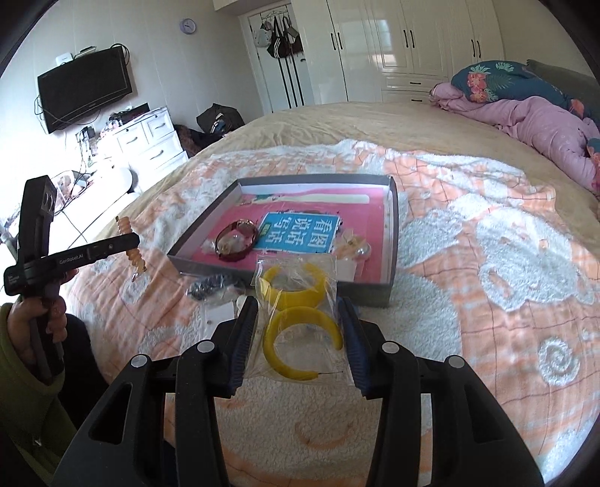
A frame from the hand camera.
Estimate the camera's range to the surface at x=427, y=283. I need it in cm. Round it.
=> 22 cm
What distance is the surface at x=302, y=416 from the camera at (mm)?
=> 148 mm
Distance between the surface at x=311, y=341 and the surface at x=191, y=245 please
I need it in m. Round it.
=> 0.31 m
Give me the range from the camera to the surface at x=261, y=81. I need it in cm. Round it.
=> 281 cm
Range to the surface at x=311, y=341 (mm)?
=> 104 mm
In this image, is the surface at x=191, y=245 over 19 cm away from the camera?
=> Yes
